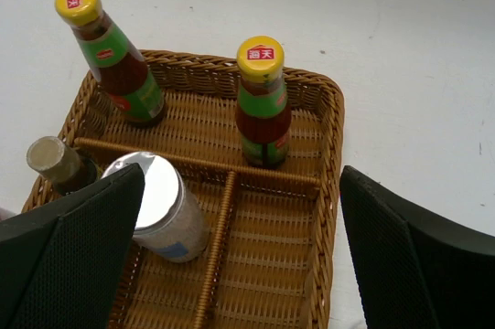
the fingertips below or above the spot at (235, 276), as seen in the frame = above
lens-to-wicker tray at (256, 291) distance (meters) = 0.352
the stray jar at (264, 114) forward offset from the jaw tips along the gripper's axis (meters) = 0.116
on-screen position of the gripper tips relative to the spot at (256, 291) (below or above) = above
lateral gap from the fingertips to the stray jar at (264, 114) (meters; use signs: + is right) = 0.013
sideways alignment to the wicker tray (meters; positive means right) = 0.007
